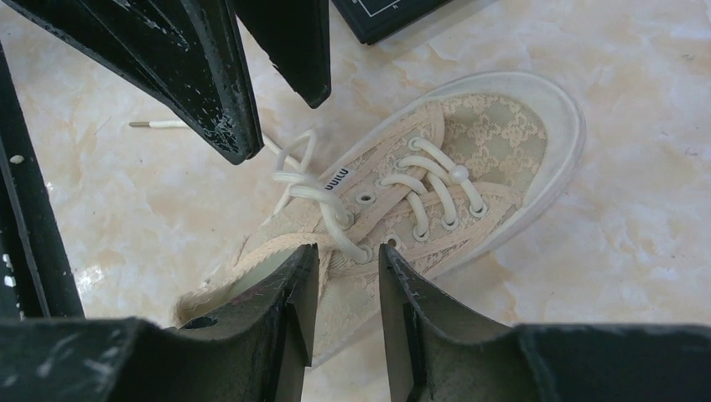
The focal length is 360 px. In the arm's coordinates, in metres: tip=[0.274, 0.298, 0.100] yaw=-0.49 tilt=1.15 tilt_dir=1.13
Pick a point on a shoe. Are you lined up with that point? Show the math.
Shoe: at (458, 171)
Where the gripper would land if lowered vertically: (348, 255)
Error right in the picture ≈ 0.052 m
Error up in the picture ≈ 0.043 m
Picture right, in the arm's axes = (cos(yaw), sin(yaw)) = (cos(-0.49), sin(-0.49)) = (0.882, -0.471)
Picture up, in the arm's axes = (-sin(yaw), cos(yaw)) = (0.471, 0.882)
Move = error right × picture right + error up × picture up = 0.052 × (0.882, -0.471) + 0.043 × (0.471, 0.882) = (0.066, 0.013) m
Target = tip + move = (0.274, 0.298) + (0.066, 0.013) = (0.340, 0.311) m
Distance to move = √(0.066² + 0.013²) = 0.067 m
Lined up (within 0.02 m)? 0.067 ≥ 0.02, so no
